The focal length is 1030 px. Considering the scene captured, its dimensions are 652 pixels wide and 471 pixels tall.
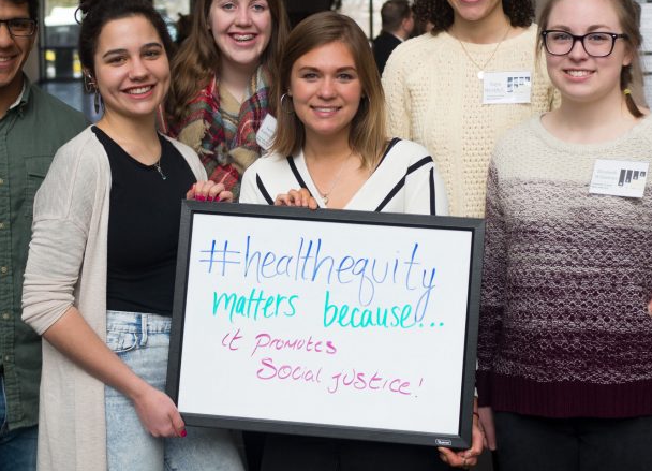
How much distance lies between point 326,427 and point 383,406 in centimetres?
11

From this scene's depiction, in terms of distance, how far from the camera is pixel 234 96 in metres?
2.52

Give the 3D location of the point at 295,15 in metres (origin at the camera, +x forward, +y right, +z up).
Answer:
(14.15, -0.42, 3.05)

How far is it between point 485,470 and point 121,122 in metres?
2.69

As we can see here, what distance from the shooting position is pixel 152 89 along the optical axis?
2.01 metres

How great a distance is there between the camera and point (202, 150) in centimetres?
243

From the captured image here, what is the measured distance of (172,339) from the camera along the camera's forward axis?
1.89 m

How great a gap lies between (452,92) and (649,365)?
2.67 ft

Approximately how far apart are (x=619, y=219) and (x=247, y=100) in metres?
0.99

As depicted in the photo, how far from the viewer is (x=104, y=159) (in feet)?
6.38

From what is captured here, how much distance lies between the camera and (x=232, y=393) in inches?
75.0

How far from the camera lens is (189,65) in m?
2.51

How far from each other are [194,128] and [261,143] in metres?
0.20

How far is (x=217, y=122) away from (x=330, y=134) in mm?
517

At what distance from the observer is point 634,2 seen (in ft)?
6.40

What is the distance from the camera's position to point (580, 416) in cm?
190

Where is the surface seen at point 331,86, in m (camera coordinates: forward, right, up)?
(1.98, 0.01, 0.29)

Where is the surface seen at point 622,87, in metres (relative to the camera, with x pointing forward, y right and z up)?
(1.95, 0.56, 0.28)
